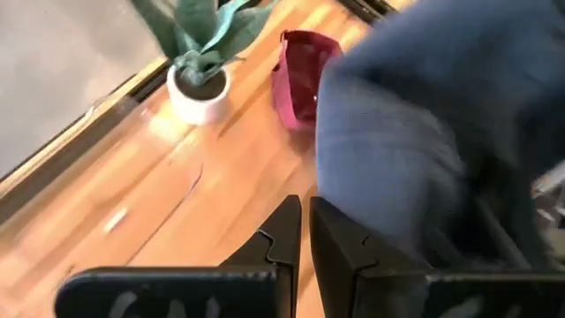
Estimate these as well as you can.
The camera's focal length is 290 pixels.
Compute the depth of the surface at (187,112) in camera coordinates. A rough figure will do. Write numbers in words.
four hundred sixty millimetres
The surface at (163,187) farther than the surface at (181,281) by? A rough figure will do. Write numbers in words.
four hundred sixteen millimetres
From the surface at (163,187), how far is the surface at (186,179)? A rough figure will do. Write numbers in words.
thirty-seven millimetres
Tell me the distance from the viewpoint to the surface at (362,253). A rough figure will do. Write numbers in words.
sixty-five millimetres
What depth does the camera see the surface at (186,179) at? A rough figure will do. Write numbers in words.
four hundred sixty-three millimetres
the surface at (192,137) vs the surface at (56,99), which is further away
the surface at (56,99)
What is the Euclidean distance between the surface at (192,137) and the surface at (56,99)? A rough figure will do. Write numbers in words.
one thousand one hundred seventy-five millimetres
